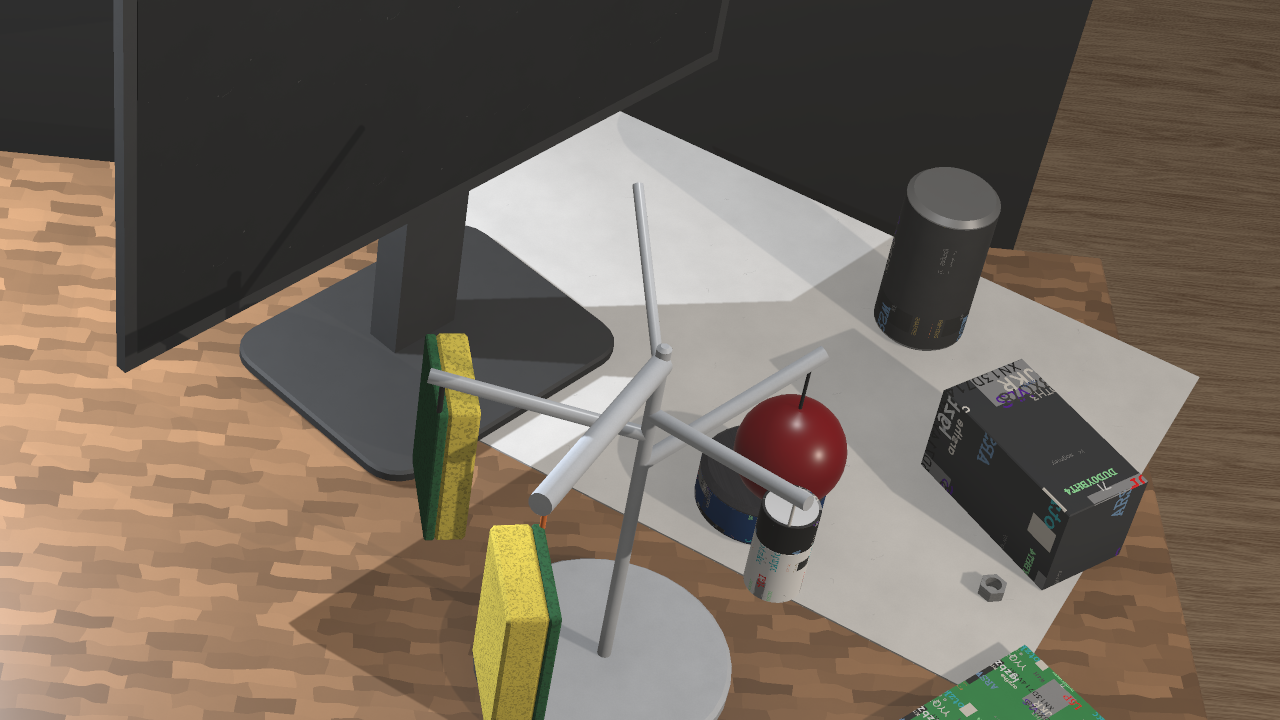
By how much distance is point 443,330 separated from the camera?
1.687m

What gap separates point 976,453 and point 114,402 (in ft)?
1.857

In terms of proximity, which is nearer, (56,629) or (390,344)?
(56,629)

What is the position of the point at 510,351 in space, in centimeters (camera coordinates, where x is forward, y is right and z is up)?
(168.1, -8.9, 0.6)

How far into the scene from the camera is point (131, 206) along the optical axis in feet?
4.443

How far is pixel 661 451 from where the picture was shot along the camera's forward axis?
1.379m

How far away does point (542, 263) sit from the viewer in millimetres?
1767

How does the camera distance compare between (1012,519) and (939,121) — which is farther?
(939,121)

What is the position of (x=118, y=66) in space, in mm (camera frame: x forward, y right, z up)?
(1288, -273, 154)

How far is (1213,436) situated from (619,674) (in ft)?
4.748

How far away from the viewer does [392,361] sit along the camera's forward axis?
165.8 cm

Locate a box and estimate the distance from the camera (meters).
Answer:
(1033, 473), 1.575 meters

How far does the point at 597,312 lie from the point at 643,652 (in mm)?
321

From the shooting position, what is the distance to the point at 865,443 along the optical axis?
167.8cm

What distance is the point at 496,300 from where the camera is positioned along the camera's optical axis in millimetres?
1717

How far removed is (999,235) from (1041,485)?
24.56 inches

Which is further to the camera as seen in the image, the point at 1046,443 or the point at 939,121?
the point at 939,121

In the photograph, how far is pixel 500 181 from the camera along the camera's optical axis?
182.8 centimetres
